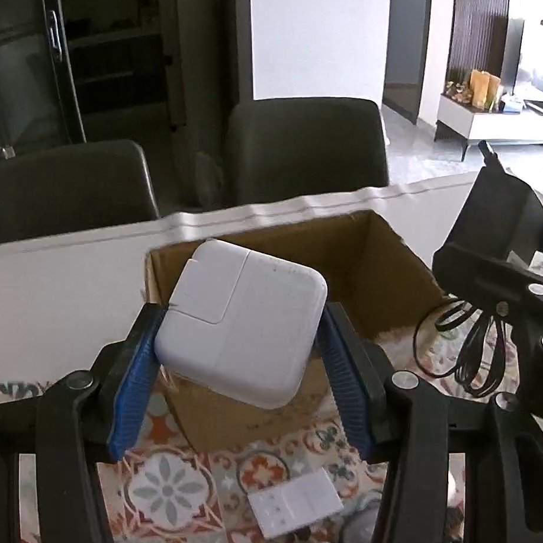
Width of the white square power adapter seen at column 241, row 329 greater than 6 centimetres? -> no
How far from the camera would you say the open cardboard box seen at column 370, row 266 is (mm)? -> 382 millimetres
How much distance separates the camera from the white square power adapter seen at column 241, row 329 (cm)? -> 9.8 centimetres
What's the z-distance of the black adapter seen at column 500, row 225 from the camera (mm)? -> 112 millimetres
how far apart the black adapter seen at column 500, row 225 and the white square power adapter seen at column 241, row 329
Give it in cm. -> 10.2 centimetres
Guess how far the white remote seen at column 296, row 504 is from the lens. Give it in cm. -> 24.7 centimetres
